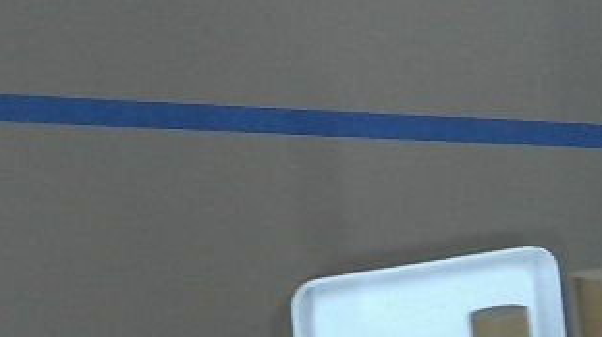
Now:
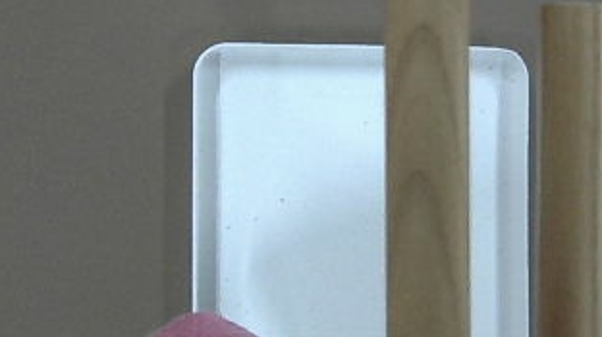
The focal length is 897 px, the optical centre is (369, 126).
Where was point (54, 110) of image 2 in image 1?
out of view
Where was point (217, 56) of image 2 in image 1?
[309, 290]
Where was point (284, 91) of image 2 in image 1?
[367, 308]
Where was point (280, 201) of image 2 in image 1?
out of view
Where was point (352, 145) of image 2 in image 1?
out of view
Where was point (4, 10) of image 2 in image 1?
[132, 268]
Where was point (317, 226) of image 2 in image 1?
out of view
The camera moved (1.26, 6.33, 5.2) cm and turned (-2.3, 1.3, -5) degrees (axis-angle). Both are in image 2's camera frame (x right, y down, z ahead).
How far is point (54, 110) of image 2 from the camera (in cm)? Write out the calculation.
Same point in image 1: out of view, so can't triangulate
Depth ≈ 26.5 cm
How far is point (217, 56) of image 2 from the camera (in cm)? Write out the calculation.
Same point in image 1: (309, 290)
Lens distortion: small
Without the rotation = (309, 290) rotated by (2.3, -1.3, 5) degrees = (277, 247)
Disparity in y = 247 - 56 = 191 px
Pixels from centre = 247 - 126 = 121 px
Depth = (focal length · move down - pixels from centre · move ahead) / disparity = (897 · 6.33 - 121 · 5.2) / 191 = (5678.01 - 629.2) / 191 = 5048.81 / 191 = 26.4 cm
